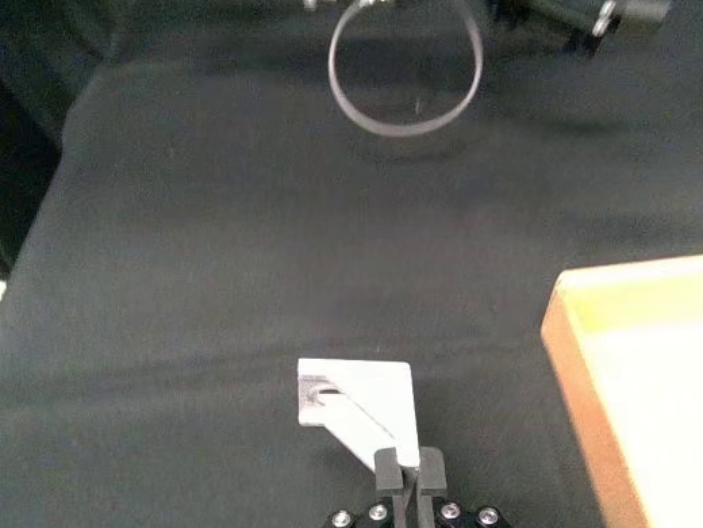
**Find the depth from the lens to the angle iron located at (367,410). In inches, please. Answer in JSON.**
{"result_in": 6.3}

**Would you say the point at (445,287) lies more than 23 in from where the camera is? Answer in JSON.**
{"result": false}

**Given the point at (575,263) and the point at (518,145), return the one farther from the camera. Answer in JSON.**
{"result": "point at (518,145)"}

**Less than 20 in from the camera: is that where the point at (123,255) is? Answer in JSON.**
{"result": true}

